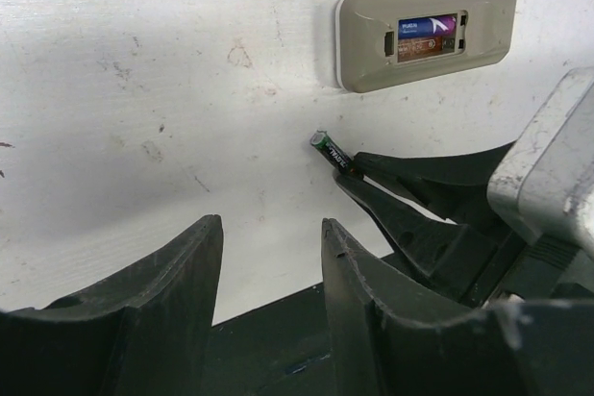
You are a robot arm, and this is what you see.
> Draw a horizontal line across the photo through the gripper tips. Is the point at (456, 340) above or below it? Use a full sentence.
In the photo, the point at (456, 340) is below the gripper tips.
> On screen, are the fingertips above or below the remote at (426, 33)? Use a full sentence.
The fingertips appear below the remote at (426, 33) in the image.
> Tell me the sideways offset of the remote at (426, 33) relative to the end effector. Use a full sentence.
With respect to the gripper tips, the lateral displacement of the remote at (426, 33) is 7.9cm to the right.
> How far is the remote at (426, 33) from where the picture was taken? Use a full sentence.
The distance between the camera and the remote at (426, 33) comes out to 22.2cm.
